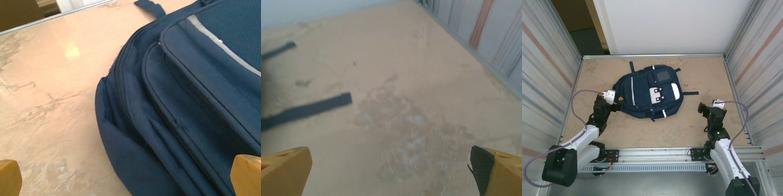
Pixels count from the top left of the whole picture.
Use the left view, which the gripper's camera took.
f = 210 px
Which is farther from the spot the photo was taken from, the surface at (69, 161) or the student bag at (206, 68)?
The surface at (69, 161).
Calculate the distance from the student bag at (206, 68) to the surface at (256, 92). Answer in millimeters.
~48 millimeters.
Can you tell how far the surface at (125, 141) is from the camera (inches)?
~7.1 inches.
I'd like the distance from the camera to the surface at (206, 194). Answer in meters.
~0.146 meters.
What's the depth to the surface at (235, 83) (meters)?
~0.175 meters.
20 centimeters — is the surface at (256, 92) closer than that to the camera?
Yep.
